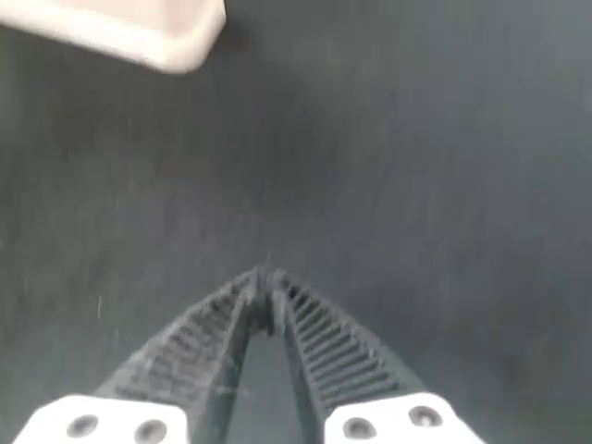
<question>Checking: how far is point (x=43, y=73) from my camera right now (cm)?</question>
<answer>roughly 21.8 cm</answer>
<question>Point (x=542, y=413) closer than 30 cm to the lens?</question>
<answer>yes</answer>
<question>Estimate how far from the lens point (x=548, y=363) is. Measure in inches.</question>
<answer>roughly 7.8 in</answer>
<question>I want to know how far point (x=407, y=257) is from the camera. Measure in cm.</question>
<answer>roughly 20.8 cm</answer>
